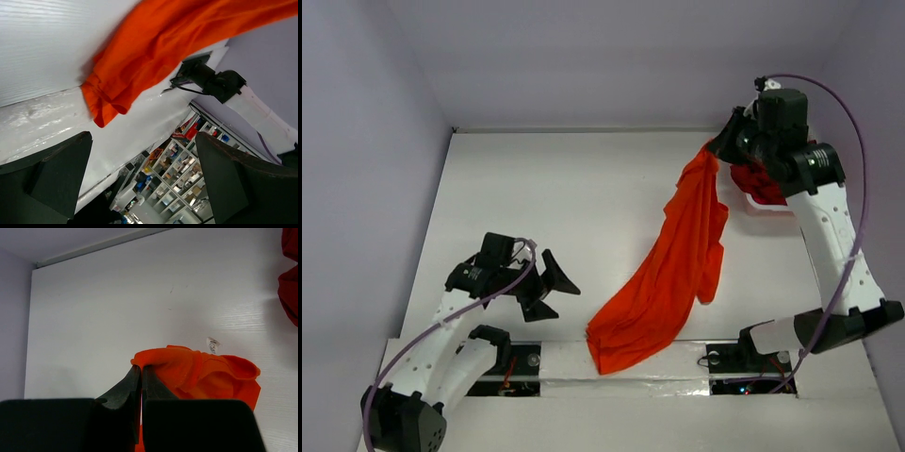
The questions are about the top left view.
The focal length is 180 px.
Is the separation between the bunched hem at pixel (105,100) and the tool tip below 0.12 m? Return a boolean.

false

